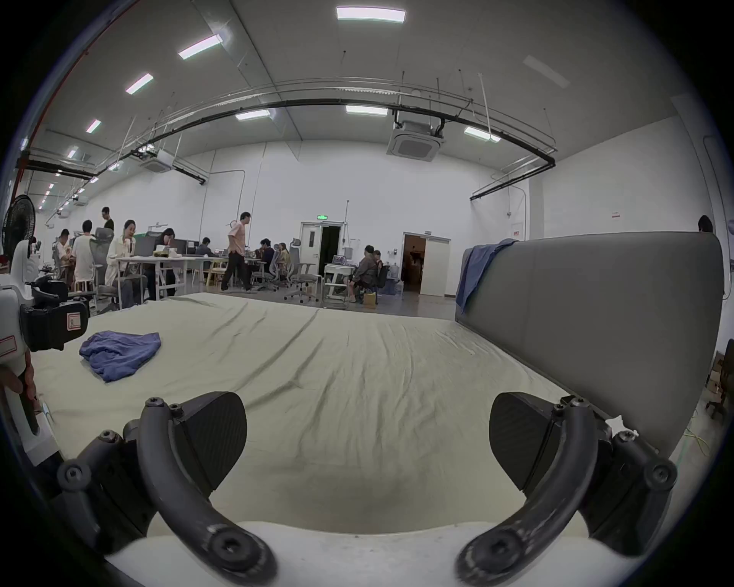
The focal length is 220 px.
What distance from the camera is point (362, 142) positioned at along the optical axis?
21.595ft

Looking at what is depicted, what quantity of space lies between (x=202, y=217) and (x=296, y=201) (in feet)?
13.59

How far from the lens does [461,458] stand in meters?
0.29

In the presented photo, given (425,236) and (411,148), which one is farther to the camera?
(425,236)

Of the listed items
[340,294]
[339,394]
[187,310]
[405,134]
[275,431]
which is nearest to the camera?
[275,431]

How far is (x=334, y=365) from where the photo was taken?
0.63 meters

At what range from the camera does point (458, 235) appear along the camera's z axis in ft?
23.29

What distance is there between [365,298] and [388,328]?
3.00 meters

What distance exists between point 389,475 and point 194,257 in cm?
236.0

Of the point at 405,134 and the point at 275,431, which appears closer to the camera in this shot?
the point at 275,431

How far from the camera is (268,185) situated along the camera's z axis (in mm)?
6705

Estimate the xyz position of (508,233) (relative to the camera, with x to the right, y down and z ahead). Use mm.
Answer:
(5441, -2302, 6997)

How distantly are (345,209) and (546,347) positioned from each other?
7158mm

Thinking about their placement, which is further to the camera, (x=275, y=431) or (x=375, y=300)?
(x=375, y=300)

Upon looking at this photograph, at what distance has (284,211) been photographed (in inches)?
270.43

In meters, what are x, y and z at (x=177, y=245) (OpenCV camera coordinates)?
(-2.434, -0.618, 2.045)

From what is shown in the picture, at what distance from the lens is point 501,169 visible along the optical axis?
19.712 feet

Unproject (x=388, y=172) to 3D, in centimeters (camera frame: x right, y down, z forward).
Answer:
(74.2, -421.4, 676.6)

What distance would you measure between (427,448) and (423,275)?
23.873ft

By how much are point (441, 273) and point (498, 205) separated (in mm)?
3648

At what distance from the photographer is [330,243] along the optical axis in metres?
7.10

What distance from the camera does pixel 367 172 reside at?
22.180 ft

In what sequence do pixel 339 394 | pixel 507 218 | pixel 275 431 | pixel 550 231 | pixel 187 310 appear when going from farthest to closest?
pixel 507 218
pixel 550 231
pixel 187 310
pixel 339 394
pixel 275 431
